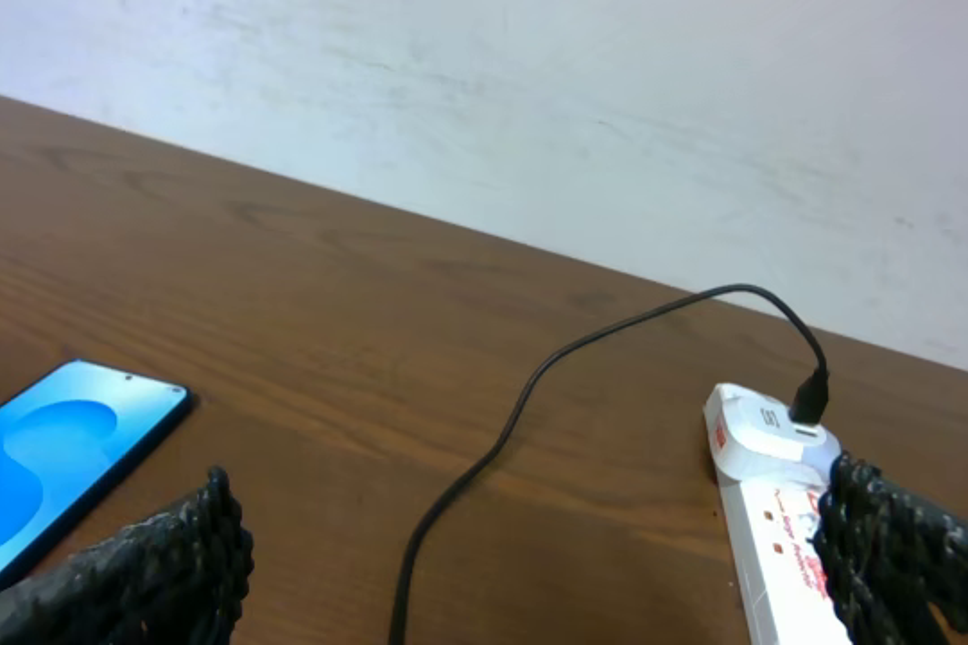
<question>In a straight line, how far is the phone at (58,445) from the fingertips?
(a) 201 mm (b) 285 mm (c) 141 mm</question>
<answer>(b) 285 mm</answer>
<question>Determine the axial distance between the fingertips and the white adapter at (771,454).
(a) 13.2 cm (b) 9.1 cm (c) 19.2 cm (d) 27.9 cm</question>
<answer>(c) 19.2 cm</answer>
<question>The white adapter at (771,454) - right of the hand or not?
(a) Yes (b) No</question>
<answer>(a) Yes</answer>
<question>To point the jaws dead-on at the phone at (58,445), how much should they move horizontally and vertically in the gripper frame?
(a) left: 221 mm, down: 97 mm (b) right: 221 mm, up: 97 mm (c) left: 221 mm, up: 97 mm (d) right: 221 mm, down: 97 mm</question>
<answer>(a) left: 221 mm, down: 97 mm</answer>
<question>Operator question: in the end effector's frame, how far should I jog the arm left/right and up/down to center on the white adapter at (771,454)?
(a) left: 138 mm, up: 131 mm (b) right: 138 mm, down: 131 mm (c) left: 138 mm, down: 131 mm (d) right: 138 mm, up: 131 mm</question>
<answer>(b) right: 138 mm, down: 131 mm</answer>
